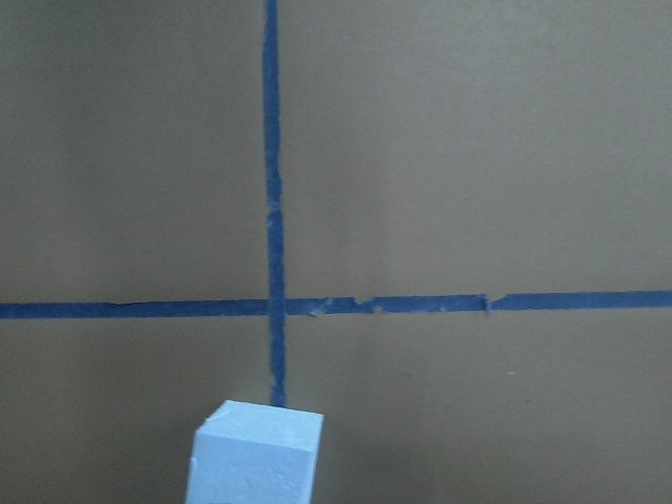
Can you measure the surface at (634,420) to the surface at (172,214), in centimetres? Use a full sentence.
The segment joining the surface at (634,420) and the surface at (172,214) has a length of 28.6 centimetres.
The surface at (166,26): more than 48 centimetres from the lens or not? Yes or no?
No.
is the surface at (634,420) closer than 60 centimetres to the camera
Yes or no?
Yes.
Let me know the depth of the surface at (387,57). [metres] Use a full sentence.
From the lens, the surface at (387,57) is about 0.273 metres away.
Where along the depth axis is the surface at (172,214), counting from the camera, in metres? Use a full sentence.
The surface at (172,214) lies at roughly 0.277 metres from the camera.
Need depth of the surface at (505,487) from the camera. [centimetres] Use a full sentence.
The camera sees the surface at (505,487) at a depth of 26.8 centimetres.
